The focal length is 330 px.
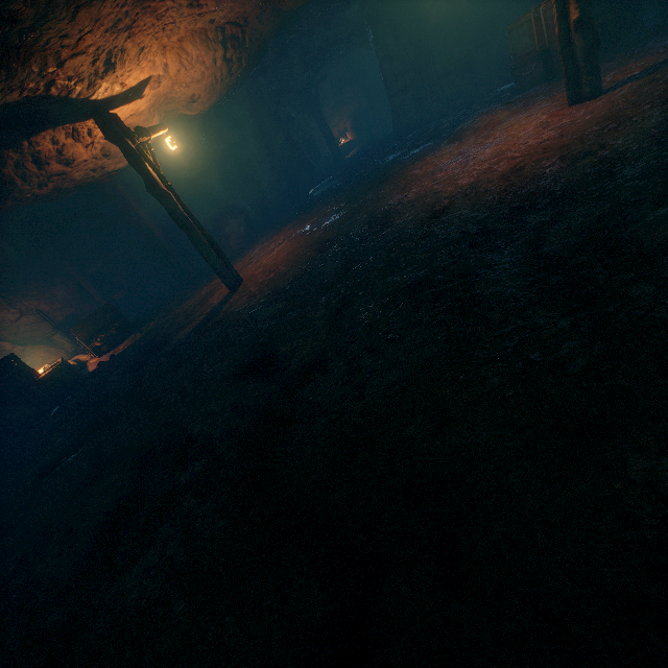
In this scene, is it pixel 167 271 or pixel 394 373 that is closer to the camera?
pixel 394 373

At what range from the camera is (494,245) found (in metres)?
4.28

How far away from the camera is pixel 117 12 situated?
217 inches

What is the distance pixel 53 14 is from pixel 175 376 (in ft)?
16.9

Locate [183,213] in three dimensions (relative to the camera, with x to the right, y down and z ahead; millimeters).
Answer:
(-3750, -2997, 8305)

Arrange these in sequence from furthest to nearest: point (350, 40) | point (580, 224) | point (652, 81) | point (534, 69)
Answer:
point (350, 40) > point (534, 69) > point (652, 81) > point (580, 224)

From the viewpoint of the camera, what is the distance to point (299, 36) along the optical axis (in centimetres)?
1327

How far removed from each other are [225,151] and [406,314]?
1399 centimetres

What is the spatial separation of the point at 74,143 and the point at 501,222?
32.2 ft

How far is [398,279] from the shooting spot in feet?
15.3

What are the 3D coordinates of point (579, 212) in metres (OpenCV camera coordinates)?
(2.83, -1.40, 3.84)

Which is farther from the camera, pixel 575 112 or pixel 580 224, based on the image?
pixel 575 112

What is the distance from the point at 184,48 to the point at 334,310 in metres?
8.45

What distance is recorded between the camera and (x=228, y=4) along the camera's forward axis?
7355mm

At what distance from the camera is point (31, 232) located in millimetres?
12047

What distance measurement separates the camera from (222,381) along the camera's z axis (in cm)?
511

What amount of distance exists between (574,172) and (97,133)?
10.4 m

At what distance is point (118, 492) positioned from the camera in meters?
4.06

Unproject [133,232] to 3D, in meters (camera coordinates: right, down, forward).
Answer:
(-8.69, -4.40, 14.45)

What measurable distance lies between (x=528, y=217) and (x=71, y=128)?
9797mm

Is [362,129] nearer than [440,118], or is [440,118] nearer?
[440,118]

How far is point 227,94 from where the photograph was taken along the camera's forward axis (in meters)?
11.4

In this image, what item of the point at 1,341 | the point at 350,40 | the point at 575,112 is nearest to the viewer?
the point at 575,112
